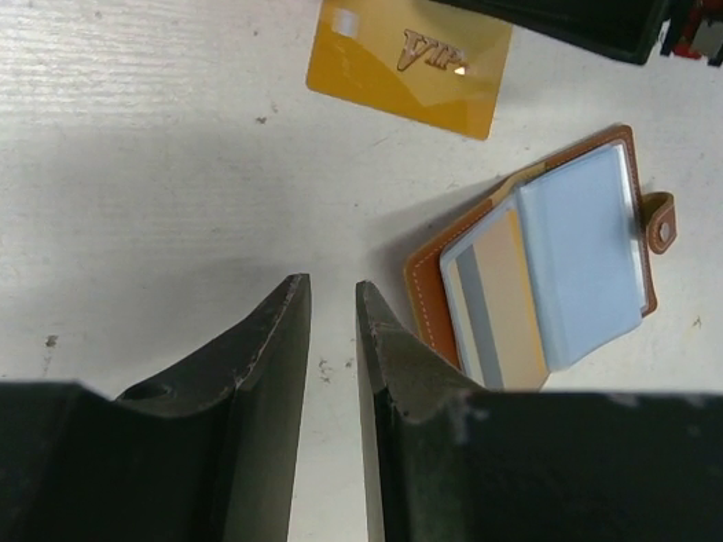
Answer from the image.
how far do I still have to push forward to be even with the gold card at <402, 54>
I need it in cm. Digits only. 10.1
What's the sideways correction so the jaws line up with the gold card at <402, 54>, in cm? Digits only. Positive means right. 2.4
